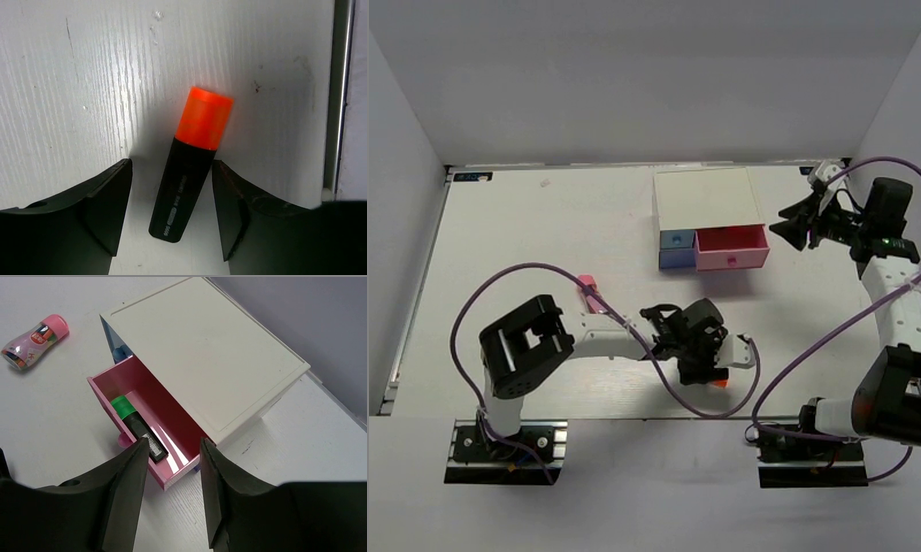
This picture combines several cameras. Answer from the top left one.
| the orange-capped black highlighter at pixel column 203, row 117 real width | 2.6 centimeters |
